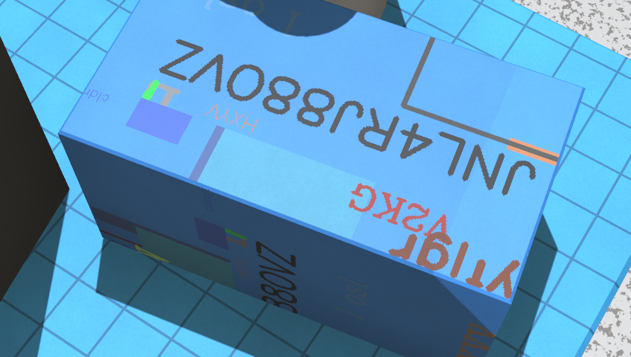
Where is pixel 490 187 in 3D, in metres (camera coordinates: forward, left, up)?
(0.268, -0.046, -0.002)

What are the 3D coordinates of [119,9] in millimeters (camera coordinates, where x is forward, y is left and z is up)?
(379, 72, 62)

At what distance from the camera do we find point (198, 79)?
28.3cm

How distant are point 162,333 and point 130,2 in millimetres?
130

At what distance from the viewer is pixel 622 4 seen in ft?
4.477

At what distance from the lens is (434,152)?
273 mm

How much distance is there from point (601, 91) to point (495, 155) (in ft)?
0.357

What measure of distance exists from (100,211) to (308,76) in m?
0.081

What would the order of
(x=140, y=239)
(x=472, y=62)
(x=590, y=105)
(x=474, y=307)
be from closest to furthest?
(x=474, y=307), (x=472, y=62), (x=140, y=239), (x=590, y=105)

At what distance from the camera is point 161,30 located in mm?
290

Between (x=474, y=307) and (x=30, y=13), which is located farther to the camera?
(x=30, y=13)

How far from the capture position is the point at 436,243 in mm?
261

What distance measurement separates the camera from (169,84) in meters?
0.282

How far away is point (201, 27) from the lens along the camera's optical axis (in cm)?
29.1

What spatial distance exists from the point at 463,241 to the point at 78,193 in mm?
144

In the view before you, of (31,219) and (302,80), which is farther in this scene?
(31,219)

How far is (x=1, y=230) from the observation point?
309mm

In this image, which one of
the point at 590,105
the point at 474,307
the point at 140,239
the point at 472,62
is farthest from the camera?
the point at 590,105

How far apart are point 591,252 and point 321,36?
0.387 ft

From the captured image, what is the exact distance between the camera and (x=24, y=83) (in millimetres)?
364

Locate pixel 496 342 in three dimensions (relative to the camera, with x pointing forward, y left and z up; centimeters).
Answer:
(32.1, -5.6, -5.1)

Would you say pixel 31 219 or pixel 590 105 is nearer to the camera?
pixel 31 219
